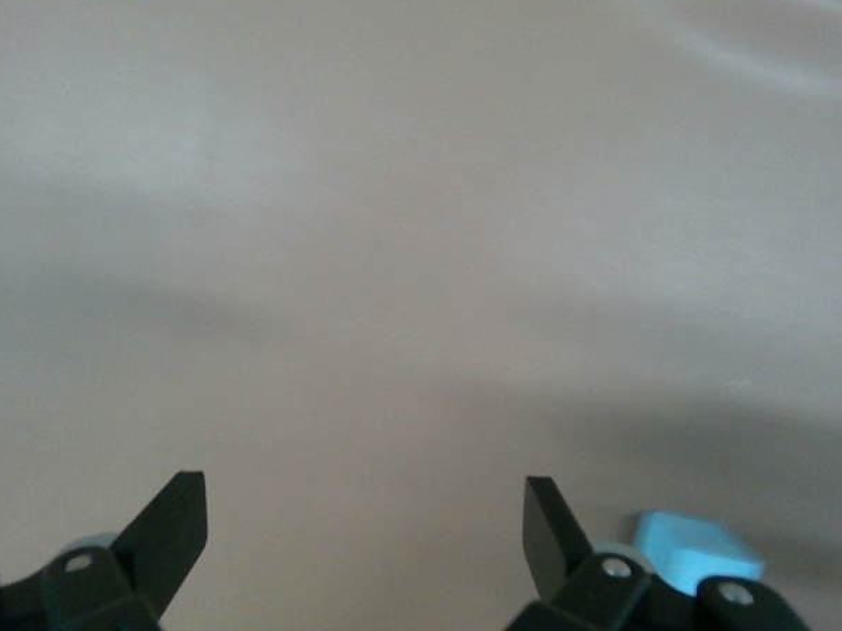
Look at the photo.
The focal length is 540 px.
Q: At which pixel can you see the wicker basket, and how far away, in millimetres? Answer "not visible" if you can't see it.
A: not visible
Q: Find the blue block and give the pixel. Answer "not visible" if you can't see it.
A: (x=696, y=550)
